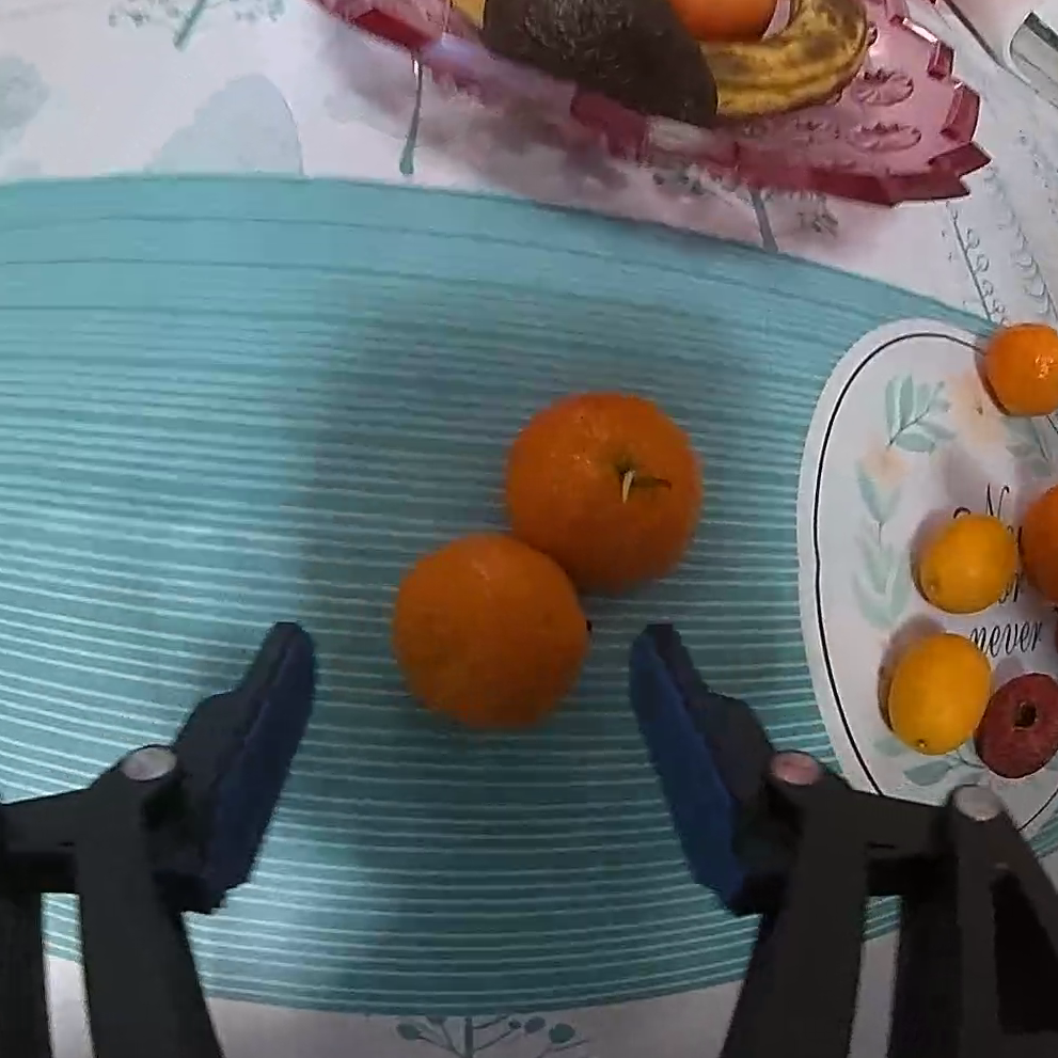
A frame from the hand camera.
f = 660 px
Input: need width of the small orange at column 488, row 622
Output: 3.8 centimetres.
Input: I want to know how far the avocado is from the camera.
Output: 14.6 centimetres.
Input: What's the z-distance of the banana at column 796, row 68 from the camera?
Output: 18.3 centimetres.
